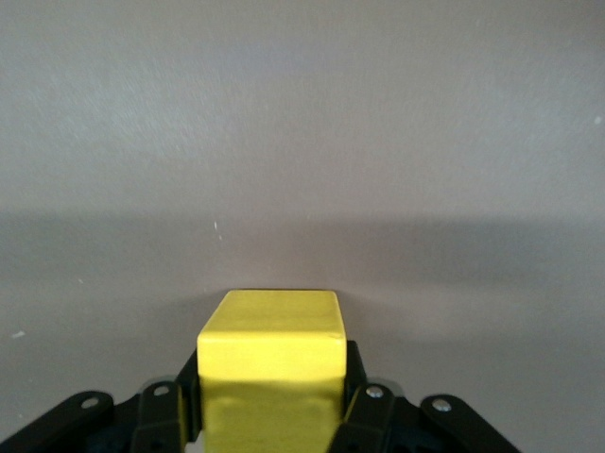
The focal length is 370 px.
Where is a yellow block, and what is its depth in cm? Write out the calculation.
Location: (271, 346)
Endpoints: (198, 371), (345, 371)
Size in the image = 345 - 198 = 147 px
Real size ~ 5.0 cm
Distance from the camera = focal length * real size / size in the image = 370 * 5.0 / 147 = 12.6 cm
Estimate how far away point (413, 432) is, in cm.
10.3
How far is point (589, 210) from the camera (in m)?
0.162
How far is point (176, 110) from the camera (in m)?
0.159
